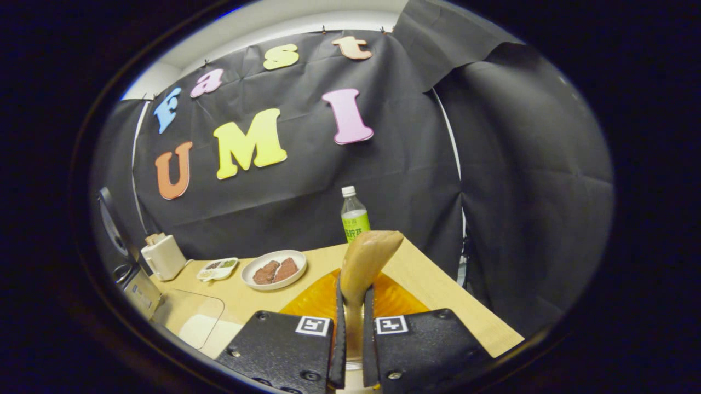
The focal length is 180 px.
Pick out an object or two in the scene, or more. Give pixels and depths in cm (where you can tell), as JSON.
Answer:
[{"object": "clear sheet", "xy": [186, 317]}, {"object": "bottle", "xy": [355, 219], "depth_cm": 38.1}, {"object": "wooden spoon", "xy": [362, 262], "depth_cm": 9.1}]

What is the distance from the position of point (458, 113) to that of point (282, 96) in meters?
0.77

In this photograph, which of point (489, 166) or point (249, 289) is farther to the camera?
point (489, 166)

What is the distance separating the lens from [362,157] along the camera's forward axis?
69.3cm

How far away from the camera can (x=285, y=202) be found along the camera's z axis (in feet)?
2.24

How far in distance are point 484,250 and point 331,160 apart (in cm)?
80.9

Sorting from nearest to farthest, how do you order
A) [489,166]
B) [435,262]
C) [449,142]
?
[489,166] < [449,142] < [435,262]

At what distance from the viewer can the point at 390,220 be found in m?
0.74

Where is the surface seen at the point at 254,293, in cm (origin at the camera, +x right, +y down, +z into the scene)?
(-23.6, 25.6, 32.2)

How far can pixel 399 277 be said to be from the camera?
1.041 ft

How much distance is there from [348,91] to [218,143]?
25.72 inches

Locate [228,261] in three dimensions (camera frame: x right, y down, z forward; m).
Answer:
(-0.448, 0.252, 0.484)

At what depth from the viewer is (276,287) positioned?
0.34 m

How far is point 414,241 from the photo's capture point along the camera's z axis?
2.497 feet

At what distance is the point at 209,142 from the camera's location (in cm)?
58.2

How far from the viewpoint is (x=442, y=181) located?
2.343 ft

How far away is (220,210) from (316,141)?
0.55 m

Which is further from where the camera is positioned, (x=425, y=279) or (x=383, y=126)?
(x=383, y=126)
